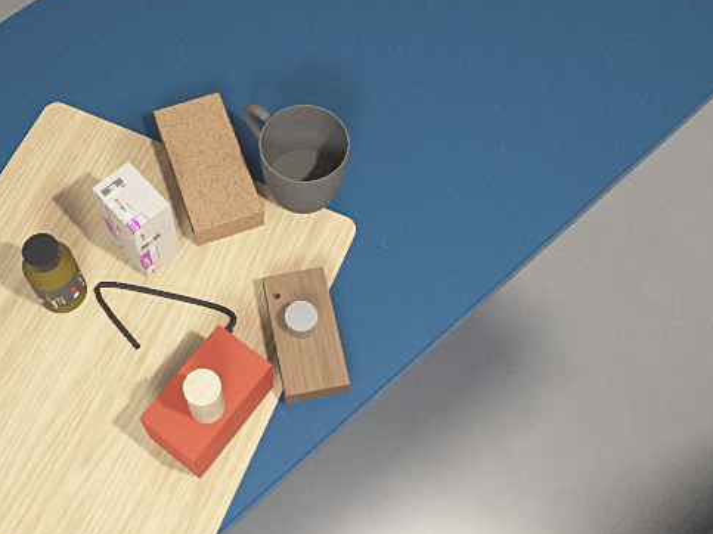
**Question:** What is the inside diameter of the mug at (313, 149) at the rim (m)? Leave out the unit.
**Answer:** 0.076

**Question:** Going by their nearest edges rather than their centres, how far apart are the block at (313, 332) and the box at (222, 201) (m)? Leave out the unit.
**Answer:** 0.058

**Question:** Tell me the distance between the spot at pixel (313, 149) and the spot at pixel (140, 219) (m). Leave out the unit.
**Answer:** 0.204

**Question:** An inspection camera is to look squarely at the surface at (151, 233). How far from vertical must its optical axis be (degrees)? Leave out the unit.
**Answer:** 90

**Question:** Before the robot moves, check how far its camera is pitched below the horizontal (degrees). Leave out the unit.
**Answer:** 67

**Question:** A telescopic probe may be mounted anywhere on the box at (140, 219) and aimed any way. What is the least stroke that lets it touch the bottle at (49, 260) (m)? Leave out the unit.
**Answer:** 0.042

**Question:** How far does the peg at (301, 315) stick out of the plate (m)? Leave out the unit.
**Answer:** 0.019

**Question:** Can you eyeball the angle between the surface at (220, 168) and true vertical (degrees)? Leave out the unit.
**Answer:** 90

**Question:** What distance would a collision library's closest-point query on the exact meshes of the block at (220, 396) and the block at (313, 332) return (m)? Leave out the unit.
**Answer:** 0.007

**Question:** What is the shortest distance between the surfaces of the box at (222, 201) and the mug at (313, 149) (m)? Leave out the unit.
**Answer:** 0.011

